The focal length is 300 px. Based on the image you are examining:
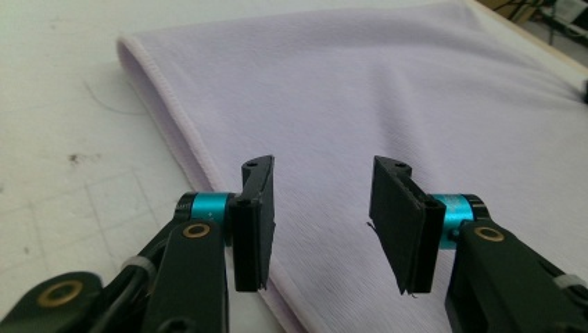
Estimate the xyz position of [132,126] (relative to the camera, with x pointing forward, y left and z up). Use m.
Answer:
(0.156, 0.084, 0.021)

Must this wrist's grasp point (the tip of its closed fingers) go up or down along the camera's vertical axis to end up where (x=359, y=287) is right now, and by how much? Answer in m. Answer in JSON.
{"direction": "down", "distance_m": 0.046}

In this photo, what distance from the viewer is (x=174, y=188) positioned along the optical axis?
0.460ft

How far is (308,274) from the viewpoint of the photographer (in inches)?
5.11

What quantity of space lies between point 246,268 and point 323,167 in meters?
0.10

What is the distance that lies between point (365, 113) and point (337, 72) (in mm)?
40

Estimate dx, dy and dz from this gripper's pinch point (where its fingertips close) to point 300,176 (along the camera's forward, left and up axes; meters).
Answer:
(0.046, 0.006, 0.002)

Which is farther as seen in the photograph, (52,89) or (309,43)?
(309,43)

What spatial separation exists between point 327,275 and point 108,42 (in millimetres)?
195

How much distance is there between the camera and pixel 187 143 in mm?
146

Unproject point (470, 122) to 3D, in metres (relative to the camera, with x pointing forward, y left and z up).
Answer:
(0.225, -0.133, 0.033)

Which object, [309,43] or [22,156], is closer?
[22,156]

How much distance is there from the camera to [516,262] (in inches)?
2.38

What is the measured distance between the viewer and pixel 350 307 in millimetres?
125

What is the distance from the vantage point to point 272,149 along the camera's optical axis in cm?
16.6

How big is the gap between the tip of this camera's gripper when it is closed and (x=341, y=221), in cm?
3.7

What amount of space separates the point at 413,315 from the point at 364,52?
190mm

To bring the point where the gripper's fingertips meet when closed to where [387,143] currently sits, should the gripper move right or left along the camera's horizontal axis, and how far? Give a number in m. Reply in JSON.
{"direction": "right", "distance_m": 0.048}

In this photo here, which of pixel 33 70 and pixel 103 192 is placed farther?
pixel 33 70

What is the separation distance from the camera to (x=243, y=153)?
0.16m

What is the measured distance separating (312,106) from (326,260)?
0.10m

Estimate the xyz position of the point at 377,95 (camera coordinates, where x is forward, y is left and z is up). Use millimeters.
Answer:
(210, -58, 50)

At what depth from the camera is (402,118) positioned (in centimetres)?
20.0

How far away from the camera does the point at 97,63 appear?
0.18 m

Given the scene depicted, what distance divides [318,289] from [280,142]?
80 millimetres

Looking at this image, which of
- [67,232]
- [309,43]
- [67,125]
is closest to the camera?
[67,232]

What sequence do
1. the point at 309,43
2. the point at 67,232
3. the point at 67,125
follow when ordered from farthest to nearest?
the point at 309,43, the point at 67,125, the point at 67,232
